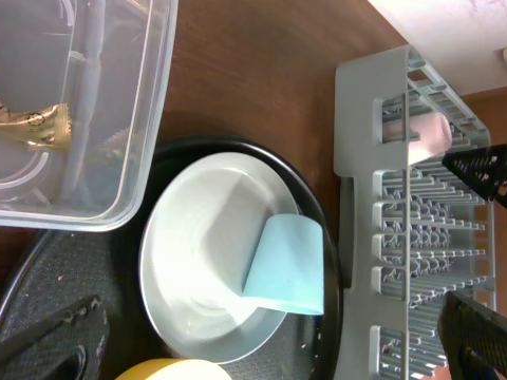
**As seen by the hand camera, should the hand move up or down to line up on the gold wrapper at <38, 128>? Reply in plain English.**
Up in the wrist-cam view.

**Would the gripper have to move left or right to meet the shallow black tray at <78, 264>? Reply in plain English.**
Should be left.

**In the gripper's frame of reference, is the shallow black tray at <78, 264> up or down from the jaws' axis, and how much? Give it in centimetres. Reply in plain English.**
Go 7.8 cm down.

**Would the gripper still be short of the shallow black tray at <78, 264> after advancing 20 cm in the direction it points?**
No.

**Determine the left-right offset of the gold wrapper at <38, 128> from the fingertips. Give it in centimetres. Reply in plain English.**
Best guess: 13.2 cm to the left.

